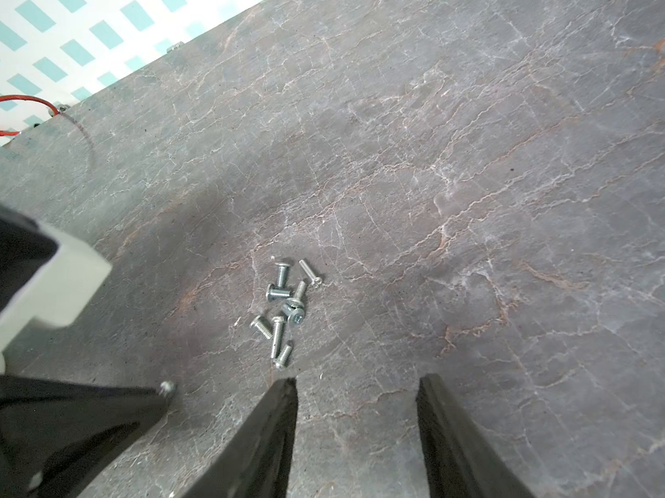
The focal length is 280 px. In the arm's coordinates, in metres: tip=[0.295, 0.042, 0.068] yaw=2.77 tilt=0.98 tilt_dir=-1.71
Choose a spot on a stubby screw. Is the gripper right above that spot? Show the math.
Stubby screw: at (277, 318)
Where the gripper would land: (394, 398)
Gap right in the image ≈ -0.072 m
Gap up in the image ≈ 0.041 m
Image right, in the arm's axes = (cos(yaw), sin(yaw)) = (cos(2.77), sin(2.77)) = (-0.932, 0.363)
Image up, in the arm's axes = (-sin(yaw), cos(yaw)) = (-0.363, -0.932)
Move = gap right · image right + gap up · image up = -0.072 · (-0.932, 0.363) + 0.041 · (-0.363, -0.932) = (0.052, -0.064) m
Target = tip + move = (0.295, 0.042) + (0.052, -0.064) = (0.347, -0.022) m
Length of the move = √(0.052² + (-0.064)²) = 0.082 m
Lined up (within 0.02 m)? 0.082 ≥ 0.02, so no
